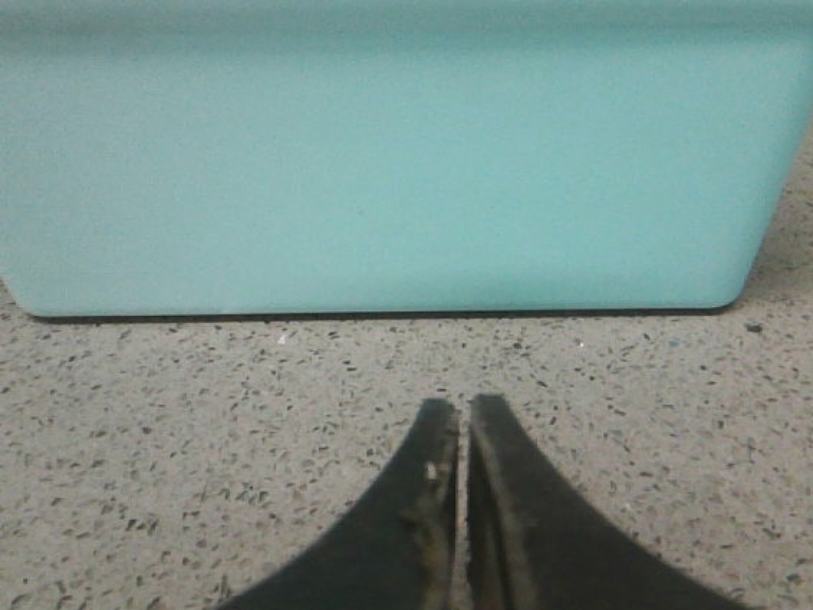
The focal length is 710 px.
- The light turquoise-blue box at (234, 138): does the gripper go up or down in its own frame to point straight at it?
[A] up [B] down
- [A] up
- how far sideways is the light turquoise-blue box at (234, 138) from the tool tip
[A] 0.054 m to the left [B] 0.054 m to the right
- [A] 0.054 m to the left
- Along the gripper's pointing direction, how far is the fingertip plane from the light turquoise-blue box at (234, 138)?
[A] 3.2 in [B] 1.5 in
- [A] 3.2 in
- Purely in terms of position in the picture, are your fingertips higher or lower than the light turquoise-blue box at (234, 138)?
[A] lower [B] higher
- [A] lower
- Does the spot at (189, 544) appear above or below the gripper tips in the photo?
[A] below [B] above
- [A] below
